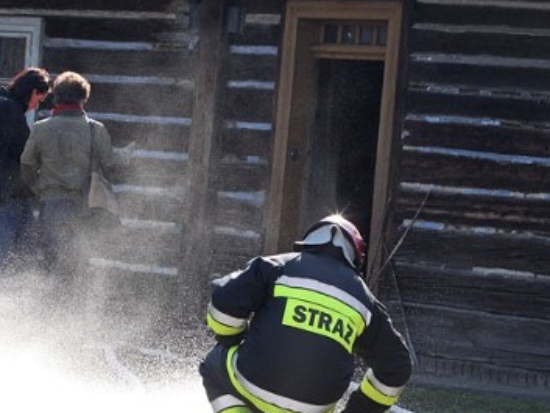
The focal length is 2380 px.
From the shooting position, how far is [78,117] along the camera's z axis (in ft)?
53.5

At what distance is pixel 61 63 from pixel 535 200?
17.3ft

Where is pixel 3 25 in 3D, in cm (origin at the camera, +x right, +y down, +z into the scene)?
(-237, -158, 2088)

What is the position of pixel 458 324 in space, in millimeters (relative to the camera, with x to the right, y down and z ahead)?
(1338, 862, 17257)

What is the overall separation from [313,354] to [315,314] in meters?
0.17

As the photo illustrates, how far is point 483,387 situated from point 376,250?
1.52 metres

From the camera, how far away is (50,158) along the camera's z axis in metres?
16.1

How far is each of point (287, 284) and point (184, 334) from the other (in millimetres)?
8210

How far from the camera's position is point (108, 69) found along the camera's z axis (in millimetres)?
20131

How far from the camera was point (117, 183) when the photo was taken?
65.7 ft

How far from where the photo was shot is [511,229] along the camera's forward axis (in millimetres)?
17072

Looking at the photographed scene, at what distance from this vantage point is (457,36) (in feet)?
57.2

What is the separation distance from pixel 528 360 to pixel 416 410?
2553 millimetres

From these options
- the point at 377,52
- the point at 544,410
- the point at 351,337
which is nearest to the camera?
the point at 351,337

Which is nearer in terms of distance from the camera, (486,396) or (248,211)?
(486,396)

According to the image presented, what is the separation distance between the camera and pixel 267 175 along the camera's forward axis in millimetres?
18718

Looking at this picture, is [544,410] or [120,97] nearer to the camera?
[544,410]

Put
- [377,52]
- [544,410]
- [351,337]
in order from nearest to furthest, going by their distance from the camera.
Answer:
[351,337]
[544,410]
[377,52]

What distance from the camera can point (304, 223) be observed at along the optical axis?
1922 cm

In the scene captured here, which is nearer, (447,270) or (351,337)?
(351,337)

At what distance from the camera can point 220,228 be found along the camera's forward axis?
62.6 ft

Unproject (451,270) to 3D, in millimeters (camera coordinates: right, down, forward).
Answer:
(1290, 468, 17383)

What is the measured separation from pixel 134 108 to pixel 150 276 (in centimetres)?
148
